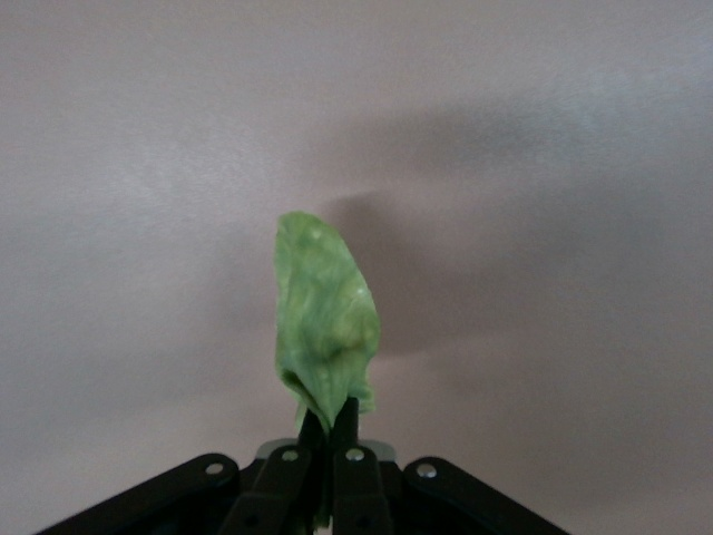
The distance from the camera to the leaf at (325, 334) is 15.8 centimeters.
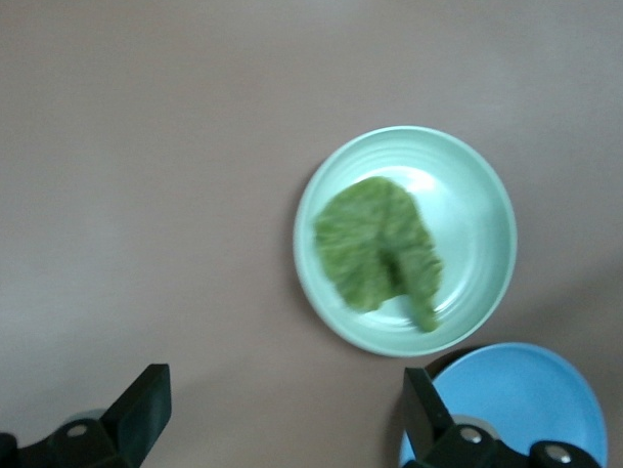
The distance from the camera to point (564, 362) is 35.5 centimeters.
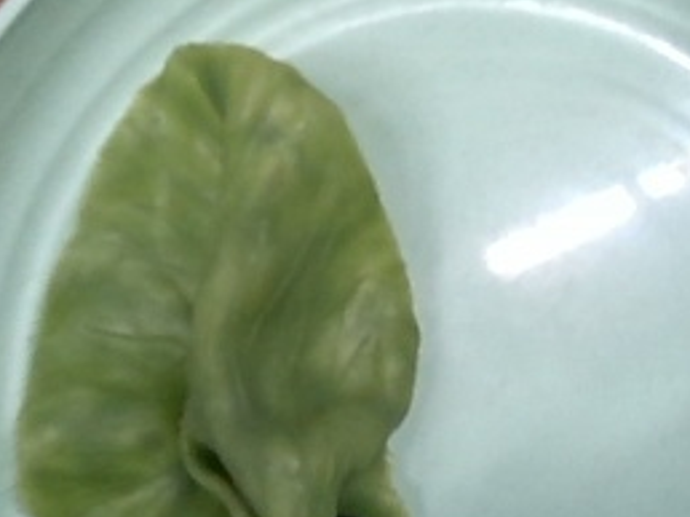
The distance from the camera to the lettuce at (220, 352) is 15.5 centimeters.
